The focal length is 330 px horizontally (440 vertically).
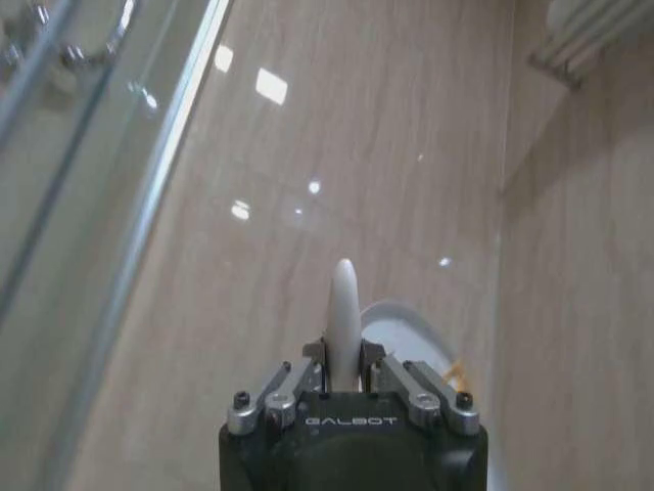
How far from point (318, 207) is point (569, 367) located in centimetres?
73.1

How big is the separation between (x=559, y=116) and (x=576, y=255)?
38.4 centimetres

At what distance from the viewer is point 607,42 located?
89.9 cm

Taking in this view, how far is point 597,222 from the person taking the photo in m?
0.858

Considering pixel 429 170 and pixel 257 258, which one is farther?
pixel 429 170

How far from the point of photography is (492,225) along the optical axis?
3.883ft

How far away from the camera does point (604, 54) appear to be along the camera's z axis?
0.934 meters

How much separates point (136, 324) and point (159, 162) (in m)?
0.292

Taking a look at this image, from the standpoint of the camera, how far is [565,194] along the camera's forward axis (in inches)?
38.23

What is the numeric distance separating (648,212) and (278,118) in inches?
37.17

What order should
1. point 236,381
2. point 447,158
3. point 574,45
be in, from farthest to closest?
point 447,158 > point 574,45 > point 236,381

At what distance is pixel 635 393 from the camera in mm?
689

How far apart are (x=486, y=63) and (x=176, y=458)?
4.901 feet

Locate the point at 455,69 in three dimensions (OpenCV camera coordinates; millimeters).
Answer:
(503, -531, 1296)

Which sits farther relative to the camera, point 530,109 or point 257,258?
point 530,109

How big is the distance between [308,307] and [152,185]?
1.447ft

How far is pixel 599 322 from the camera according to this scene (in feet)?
2.595

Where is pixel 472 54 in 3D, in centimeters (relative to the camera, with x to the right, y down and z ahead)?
(59.6, -59.7, 134.9)

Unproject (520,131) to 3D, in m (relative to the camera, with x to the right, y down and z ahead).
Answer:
(0.720, -0.328, 1.222)

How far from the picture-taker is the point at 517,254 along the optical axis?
3.583 feet

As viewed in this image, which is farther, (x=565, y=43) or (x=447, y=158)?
(x=447, y=158)

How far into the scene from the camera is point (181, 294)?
31.07 inches

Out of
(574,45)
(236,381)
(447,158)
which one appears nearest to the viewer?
(236,381)
